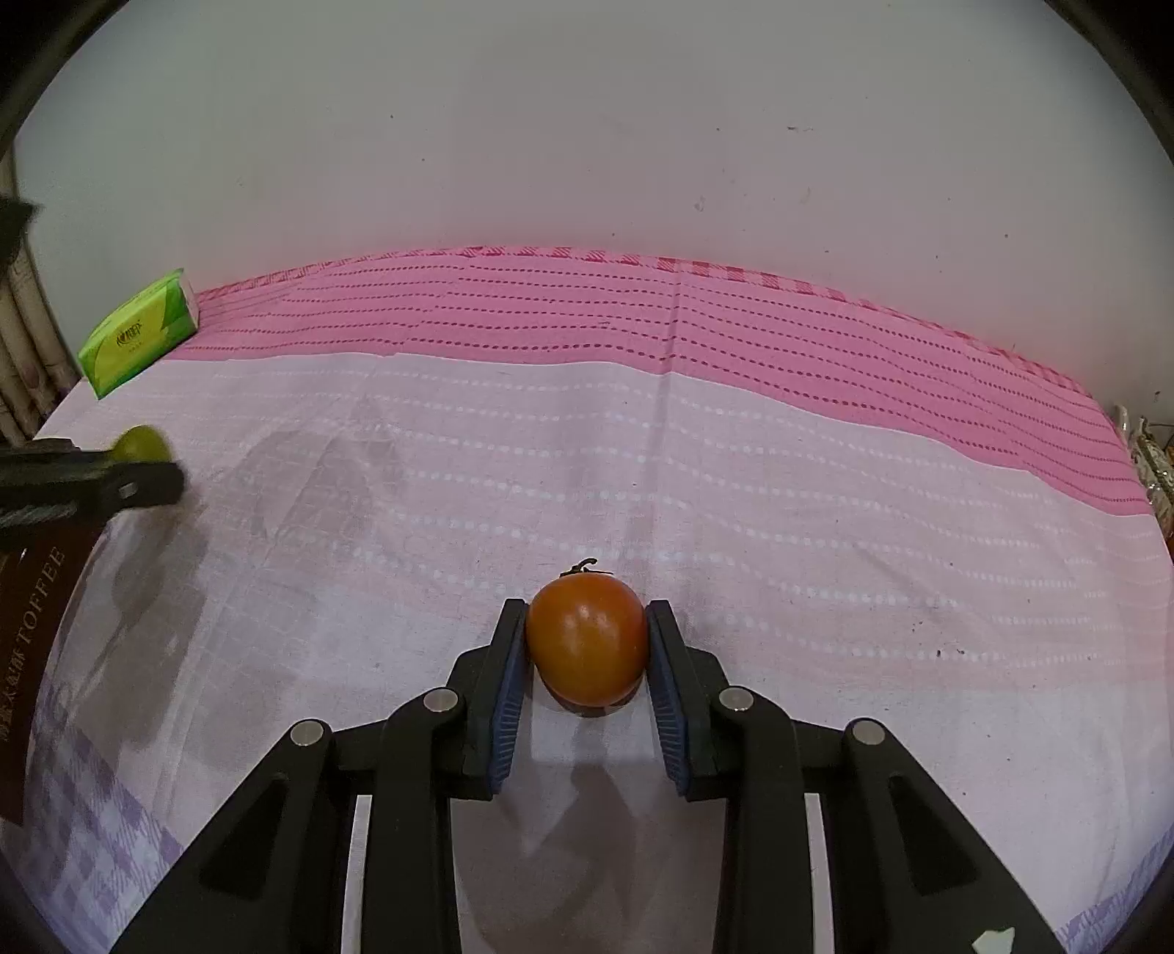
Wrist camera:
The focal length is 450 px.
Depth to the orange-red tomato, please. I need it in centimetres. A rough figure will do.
10 cm
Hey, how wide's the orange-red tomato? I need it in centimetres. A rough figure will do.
3 cm
